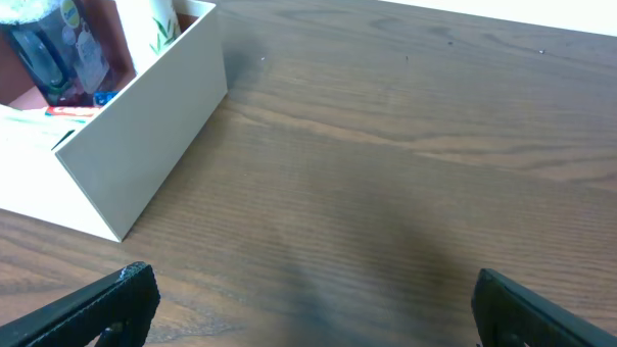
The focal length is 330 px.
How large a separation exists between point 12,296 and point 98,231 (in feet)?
0.19

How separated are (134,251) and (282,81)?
9.17 inches

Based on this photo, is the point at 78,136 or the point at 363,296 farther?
the point at 363,296

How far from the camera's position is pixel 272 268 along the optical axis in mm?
229

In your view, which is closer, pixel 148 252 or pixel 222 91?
pixel 148 252

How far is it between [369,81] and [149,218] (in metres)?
0.27

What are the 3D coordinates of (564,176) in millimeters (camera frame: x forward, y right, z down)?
(305, 239, 2)

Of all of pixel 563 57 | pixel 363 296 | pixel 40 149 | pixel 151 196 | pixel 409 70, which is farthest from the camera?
pixel 563 57

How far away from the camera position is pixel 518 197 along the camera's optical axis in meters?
0.28

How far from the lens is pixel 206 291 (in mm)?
216

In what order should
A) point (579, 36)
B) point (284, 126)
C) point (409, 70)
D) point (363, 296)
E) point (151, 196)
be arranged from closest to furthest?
point (363, 296) → point (151, 196) → point (284, 126) → point (409, 70) → point (579, 36)

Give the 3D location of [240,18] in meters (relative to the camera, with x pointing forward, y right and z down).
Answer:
(0.465, -0.095, -0.218)

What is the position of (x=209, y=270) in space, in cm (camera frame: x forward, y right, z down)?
(22.5, -6.7, 6.6)

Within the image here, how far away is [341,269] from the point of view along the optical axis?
0.761ft

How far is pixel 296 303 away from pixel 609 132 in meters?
0.38

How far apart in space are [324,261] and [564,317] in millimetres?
176

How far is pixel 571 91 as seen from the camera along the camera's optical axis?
1.310ft

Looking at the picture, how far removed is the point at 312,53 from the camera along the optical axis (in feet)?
1.37

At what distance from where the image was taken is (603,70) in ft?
1.44

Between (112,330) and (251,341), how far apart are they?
0.437 feet

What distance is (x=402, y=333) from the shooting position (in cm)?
20.7

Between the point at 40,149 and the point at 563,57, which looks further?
the point at 563,57

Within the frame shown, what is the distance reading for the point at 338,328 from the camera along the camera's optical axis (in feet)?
0.68
